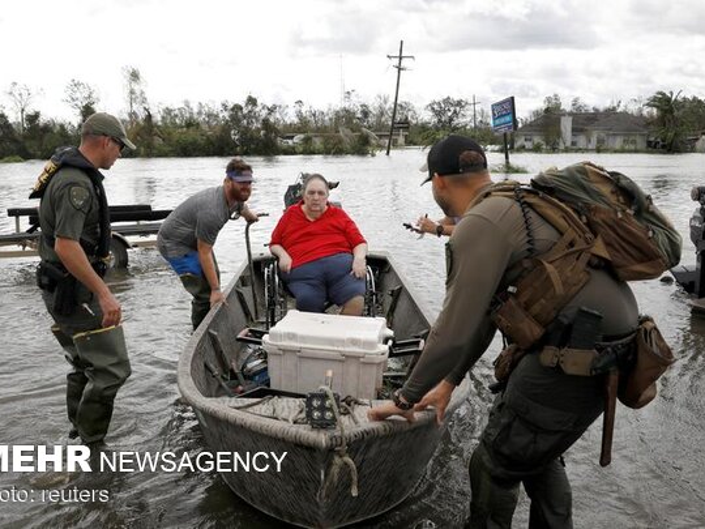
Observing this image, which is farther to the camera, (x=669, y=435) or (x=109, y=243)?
(x=669, y=435)

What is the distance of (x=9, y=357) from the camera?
7.02 meters

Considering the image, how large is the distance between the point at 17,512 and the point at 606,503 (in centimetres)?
375

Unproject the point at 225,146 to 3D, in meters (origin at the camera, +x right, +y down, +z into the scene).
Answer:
(-12.73, -11.76, 65.00)

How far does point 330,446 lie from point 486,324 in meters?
0.99

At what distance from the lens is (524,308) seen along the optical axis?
2.51 meters

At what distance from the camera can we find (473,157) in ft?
8.74

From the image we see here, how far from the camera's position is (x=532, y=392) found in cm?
264

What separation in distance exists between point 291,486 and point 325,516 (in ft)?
0.81

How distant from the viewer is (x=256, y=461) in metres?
3.55

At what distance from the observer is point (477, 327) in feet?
7.90

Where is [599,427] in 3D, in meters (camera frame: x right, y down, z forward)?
(2.04, 1.35, 5.36)

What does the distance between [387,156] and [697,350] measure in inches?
2242

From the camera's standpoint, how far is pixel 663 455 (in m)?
4.86

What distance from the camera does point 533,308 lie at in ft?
8.19

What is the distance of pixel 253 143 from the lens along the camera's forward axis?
6625 cm

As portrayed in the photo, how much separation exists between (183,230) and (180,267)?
37 cm

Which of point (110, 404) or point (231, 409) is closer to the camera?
point (231, 409)

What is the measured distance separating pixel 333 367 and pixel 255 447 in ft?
2.87

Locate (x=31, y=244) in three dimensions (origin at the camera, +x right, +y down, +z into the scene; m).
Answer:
(-5.57, -0.34, 11.29)

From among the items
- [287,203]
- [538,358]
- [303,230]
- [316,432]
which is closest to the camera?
[538,358]

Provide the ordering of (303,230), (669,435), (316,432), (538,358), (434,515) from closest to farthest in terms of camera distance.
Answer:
1. (538,358)
2. (316,432)
3. (434,515)
4. (669,435)
5. (303,230)

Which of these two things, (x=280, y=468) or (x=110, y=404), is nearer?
(x=280, y=468)
